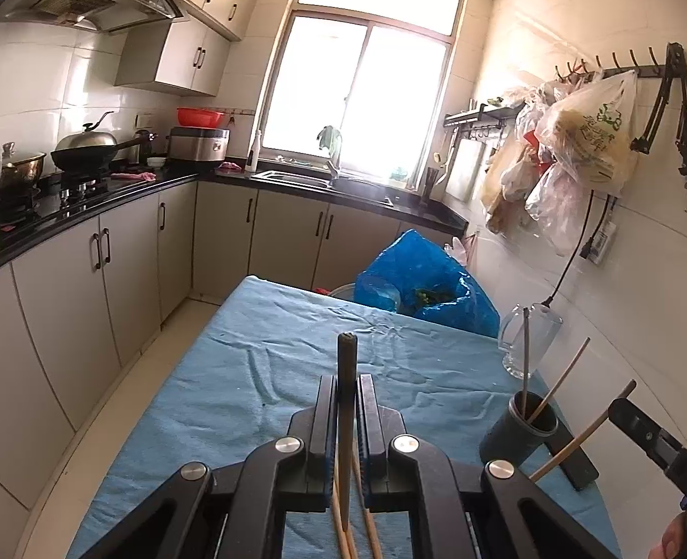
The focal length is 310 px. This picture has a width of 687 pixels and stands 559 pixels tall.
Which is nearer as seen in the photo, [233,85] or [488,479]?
[488,479]

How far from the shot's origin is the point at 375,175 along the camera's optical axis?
6.695 feet

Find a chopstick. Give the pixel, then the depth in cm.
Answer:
[346, 370], 11.0 cm

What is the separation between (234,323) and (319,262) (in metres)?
1.137

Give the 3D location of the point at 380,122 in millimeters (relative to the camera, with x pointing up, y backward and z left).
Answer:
(1073, -1896, -248)

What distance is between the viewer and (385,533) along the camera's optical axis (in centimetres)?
23.7

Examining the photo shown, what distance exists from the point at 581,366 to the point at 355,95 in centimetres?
199.4

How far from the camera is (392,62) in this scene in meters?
1.707

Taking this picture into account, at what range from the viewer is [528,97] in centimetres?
74.5

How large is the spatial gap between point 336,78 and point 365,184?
3.090 ft

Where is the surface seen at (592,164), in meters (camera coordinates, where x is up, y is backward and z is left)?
(0.277, -0.489, -0.558)

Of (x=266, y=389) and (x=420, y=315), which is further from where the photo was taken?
(x=420, y=315)

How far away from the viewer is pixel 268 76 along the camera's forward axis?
171.5 centimetres

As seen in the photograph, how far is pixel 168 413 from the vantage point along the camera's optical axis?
0.302 metres

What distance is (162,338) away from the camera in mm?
1383

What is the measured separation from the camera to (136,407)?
96.8cm

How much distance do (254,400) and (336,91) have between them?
2.060 m

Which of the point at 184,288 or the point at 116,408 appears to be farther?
the point at 184,288

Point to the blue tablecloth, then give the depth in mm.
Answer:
(260, 400), 371 mm
